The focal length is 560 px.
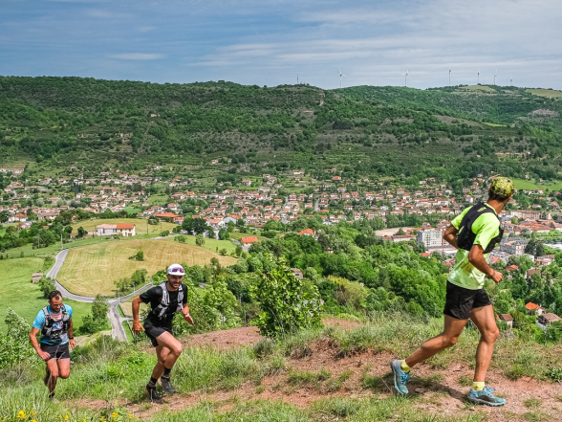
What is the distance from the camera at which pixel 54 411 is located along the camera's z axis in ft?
12.9

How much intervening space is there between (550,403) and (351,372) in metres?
1.58

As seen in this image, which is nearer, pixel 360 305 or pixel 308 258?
pixel 360 305

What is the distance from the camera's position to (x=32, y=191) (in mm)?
80478

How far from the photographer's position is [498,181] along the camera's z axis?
3.66 meters

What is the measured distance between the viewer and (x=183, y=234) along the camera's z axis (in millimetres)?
47115

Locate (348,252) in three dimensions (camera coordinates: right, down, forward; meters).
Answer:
(5.04, 3.04, 41.25)

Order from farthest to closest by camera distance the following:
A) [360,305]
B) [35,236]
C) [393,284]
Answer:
[35,236] → [393,284] → [360,305]

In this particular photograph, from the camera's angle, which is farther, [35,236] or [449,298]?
[35,236]

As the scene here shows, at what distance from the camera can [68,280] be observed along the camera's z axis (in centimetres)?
3324

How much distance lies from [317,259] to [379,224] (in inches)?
1147

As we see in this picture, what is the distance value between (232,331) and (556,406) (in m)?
5.51

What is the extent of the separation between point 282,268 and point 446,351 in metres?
3.37

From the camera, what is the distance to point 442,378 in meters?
4.30

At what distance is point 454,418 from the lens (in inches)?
136

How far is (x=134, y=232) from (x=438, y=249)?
1114 inches

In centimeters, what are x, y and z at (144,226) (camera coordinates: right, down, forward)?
(-1191, 138, 5296)

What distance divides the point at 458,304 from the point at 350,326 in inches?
112

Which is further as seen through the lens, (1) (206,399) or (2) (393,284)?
(2) (393,284)

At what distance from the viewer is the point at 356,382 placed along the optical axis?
14.6ft

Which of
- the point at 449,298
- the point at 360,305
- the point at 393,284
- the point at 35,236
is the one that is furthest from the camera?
the point at 35,236

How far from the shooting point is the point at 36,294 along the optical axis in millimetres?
30275

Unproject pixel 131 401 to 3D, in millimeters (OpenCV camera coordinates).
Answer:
(-1203, 1568, 4881)
